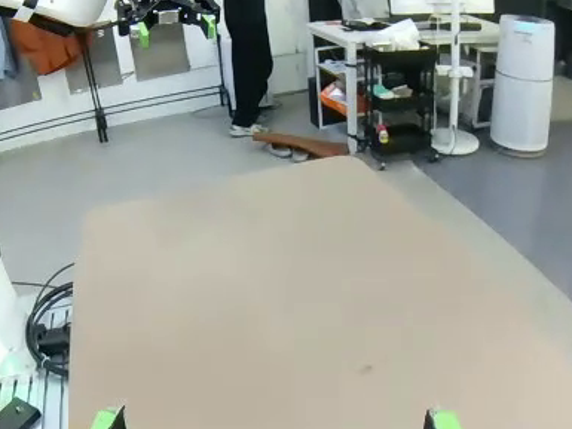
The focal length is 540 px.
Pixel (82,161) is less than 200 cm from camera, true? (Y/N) N
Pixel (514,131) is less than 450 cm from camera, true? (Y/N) Y
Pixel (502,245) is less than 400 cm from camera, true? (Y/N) Y
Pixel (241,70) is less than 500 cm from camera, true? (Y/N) Y
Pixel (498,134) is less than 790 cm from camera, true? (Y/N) Y
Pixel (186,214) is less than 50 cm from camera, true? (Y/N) N
